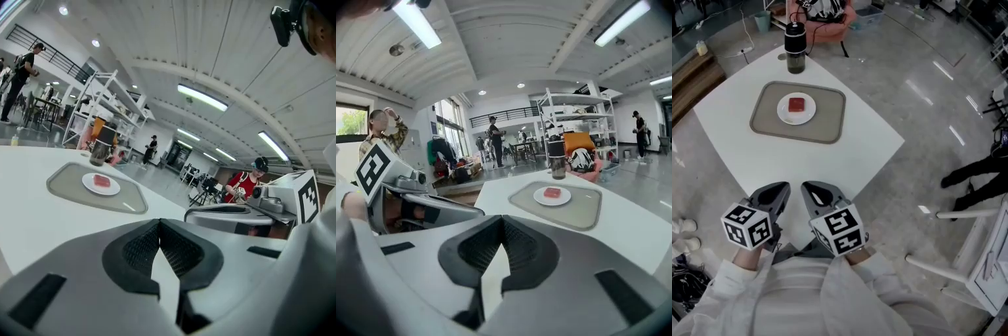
Let me check the distance from the surface at x=138, y=150 to the meat at x=102, y=181.
5.05 m
Can you tell me whether the surface at x=173, y=142 or the meat at x=102, y=181 is closer to the camera?
the meat at x=102, y=181
Say whether the surface at x=182, y=157 sits closer to the lens than the surface at x=249, y=133 does.
no
Taking 7 m as the threshold, is the surface at x=177, y=112 beyond it from the camera?
no
How far does the surface at x=198, y=100 lie from the point of view of this shot?
2.56 m
Give me the depth of the surface at x=114, y=214.
0.25 m
